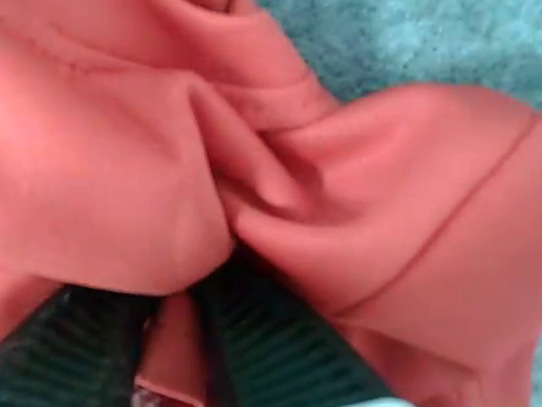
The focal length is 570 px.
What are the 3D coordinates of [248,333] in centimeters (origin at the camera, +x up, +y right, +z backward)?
(-2.2, -0.4, -9.9)

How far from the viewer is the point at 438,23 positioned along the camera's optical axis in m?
0.105

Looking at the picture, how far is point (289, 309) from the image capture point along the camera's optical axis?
4.08 inches

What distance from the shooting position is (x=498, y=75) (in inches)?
4.32

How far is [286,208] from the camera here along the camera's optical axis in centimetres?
10.8

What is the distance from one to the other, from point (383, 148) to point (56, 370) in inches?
2.61

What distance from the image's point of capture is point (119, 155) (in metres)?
0.091

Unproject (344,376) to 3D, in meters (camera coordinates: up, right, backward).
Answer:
(-0.026, 0.011, -0.091)

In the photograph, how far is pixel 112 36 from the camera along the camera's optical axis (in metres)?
0.099

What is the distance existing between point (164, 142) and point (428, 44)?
5.2 centimetres

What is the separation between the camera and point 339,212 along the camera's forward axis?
4.26 inches

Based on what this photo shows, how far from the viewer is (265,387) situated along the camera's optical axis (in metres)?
0.089

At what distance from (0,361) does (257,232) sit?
0.047 metres

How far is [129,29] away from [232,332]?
0.186 ft

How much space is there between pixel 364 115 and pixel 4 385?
0.073 m

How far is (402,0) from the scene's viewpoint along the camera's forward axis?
0.103 m

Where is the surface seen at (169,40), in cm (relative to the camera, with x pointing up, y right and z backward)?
(3.0, -1.8, -10.1)
